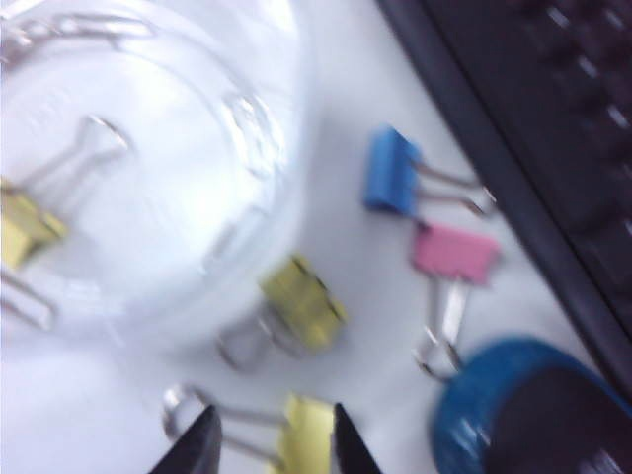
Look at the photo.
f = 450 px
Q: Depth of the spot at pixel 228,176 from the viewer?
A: approximately 142 millimetres
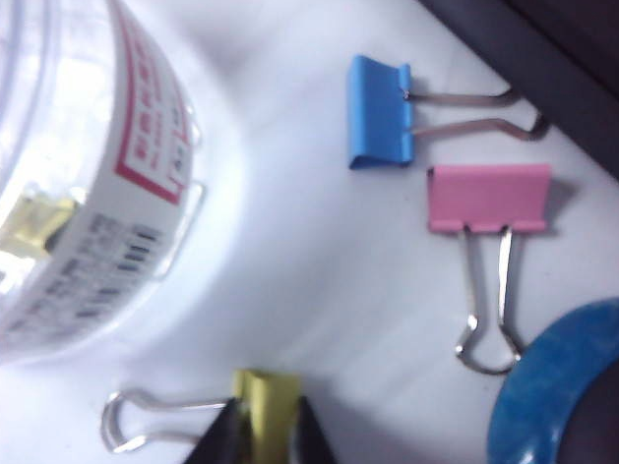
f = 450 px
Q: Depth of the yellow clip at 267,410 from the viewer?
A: approximately 90 millimetres
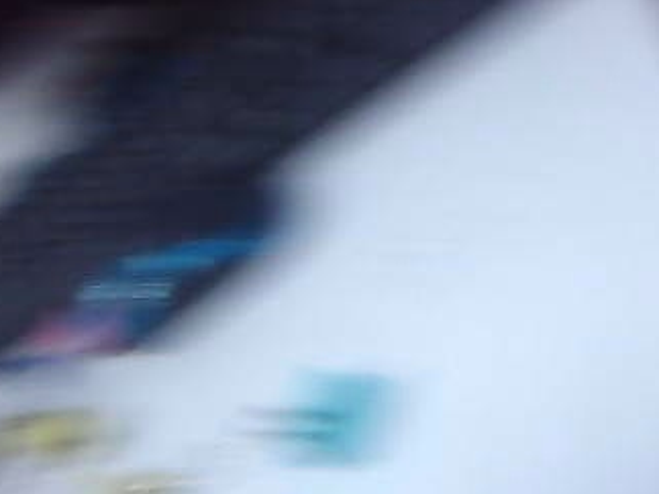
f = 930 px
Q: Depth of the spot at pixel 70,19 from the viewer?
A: approximately 536 millimetres
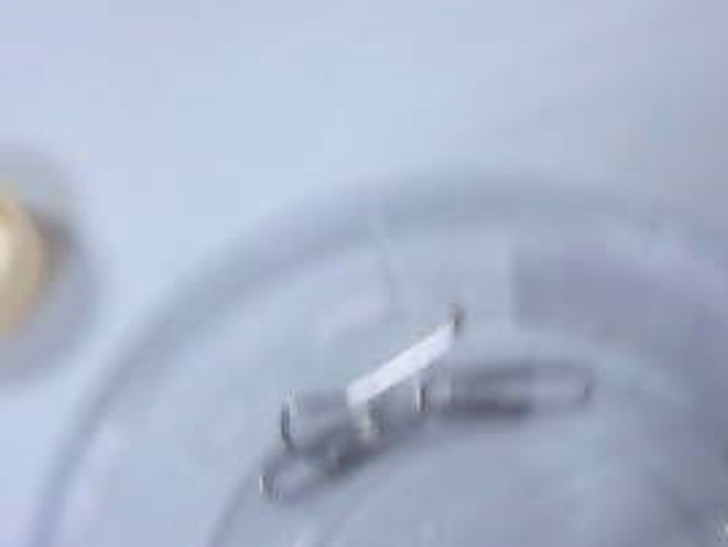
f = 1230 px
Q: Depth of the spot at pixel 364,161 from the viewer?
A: approximately 223 millimetres
